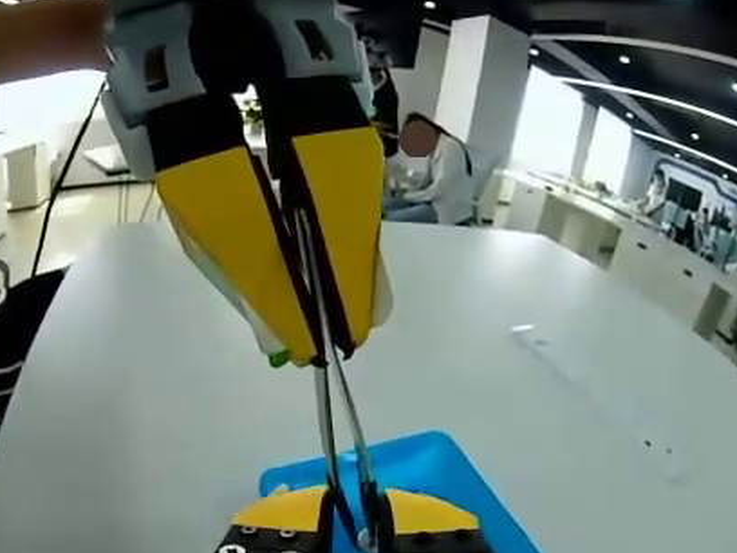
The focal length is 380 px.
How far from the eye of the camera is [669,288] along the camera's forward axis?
5.967ft

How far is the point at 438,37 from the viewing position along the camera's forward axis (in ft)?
12.81

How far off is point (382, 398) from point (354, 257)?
26.8cm

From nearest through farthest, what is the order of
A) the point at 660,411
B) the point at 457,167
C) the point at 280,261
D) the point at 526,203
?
1. the point at 280,261
2. the point at 660,411
3. the point at 457,167
4. the point at 526,203

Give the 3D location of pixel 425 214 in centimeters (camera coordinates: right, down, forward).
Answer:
(32.8, -36.3, 218.1)

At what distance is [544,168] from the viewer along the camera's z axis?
4605mm

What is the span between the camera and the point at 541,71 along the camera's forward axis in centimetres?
413.5

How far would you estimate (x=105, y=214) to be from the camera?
105.92 inches

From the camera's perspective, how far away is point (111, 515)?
16.1 centimetres

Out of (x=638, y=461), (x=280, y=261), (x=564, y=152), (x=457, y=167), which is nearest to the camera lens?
(x=280, y=261)

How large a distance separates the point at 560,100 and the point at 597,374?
5.24 metres

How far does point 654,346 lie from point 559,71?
5245 mm

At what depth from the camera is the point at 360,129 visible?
0.281ft

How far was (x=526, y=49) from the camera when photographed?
3.60 m

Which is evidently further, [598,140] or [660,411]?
[598,140]

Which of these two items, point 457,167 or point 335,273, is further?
point 457,167

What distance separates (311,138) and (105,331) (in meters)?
0.36

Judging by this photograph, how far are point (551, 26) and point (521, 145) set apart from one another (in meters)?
1.63

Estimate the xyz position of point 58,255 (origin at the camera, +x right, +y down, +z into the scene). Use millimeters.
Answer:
(-2014, -201, 1902)

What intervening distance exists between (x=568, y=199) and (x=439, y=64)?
2413 mm

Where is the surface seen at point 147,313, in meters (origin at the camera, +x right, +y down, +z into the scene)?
(-0.243, 0.036, 0.370)

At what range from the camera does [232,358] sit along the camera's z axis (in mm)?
332

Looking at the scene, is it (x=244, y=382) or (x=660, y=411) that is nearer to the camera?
(x=244, y=382)
